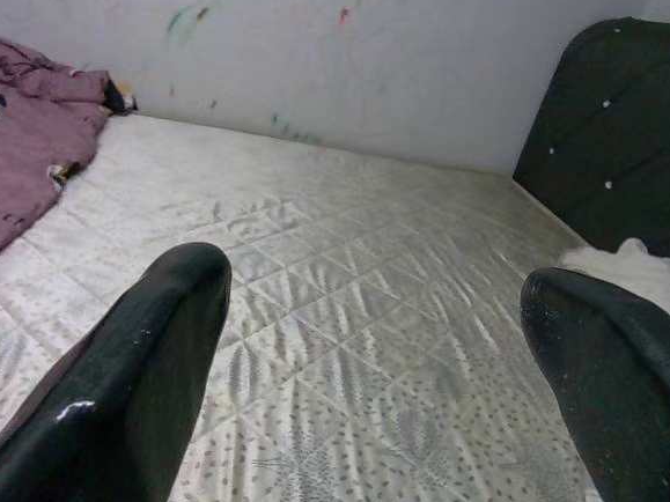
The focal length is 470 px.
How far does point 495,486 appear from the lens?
55.7 cm

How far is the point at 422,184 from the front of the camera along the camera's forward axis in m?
1.43

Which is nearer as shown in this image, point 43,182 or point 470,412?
point 470,412

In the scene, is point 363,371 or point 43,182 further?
point 43,182

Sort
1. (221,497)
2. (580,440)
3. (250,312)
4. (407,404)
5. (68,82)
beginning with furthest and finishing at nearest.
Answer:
1. (68,82)
2. (250,312)
3. (407,404)
4. (221,497)
5. (580,440)

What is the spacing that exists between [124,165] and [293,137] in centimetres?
58.7

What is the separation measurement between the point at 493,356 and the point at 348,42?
1048 millimetres

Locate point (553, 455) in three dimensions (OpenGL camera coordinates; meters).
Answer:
(0.293, -0.274, -0.618)

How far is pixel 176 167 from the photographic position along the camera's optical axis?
1140mm

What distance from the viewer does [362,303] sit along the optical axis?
0.82 metres

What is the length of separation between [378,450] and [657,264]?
25.77 inches

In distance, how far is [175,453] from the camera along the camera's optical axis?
0.08m

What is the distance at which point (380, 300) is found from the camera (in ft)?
2.77

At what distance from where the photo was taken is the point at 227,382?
61.0cm

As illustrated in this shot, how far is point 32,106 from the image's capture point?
1160mm

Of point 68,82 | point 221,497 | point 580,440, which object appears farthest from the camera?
point 68,82

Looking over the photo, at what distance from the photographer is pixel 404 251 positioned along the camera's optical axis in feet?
3.36

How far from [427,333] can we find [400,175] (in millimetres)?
769

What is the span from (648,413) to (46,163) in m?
1.10

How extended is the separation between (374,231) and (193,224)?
0.40 metres

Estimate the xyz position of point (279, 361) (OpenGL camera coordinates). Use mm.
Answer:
(-78, -155, -659)

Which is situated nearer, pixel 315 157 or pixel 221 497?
pixel 221 497

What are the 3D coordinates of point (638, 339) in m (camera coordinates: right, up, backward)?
(0.046, -0.013, -0.069)
